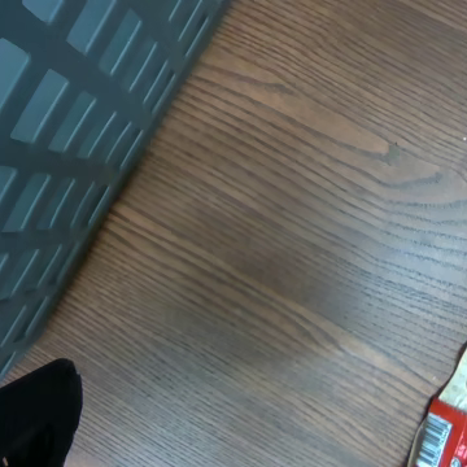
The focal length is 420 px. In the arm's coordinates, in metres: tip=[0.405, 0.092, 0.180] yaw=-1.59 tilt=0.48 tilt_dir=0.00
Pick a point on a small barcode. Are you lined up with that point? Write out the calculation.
Small barcode: pixel (439, 427)
Where the gripper would land: (297, 292)
Error right in the image ≈ 0.090 m
Error up in the image ≈ -0.083 m
Image right, in the arm's axes = (cos(yaw), sin(yaw)) = (cos(-1.59), sin(-1.59)) = (-0.019, -1.000)
Image up, in the arm's axes = (-sin(yaw), cos(yaw)) = (1.000, -0.019)
Move = error right × image right + error up × image up = 0.090 × (-0.019, -1.000) + (-0.083) × (1.000, -0.019) = (-0.085, -0.088) m
New position = tip + move = (0.405, 0.092) + (-0.085, -0.088) = (0.320, 0.004) m
Length of the move = √((-0.085)² + (-0.088)²) = 0.122 m
Lined up (within 0.02 m)? 0.122 ≥ 0.02, so no
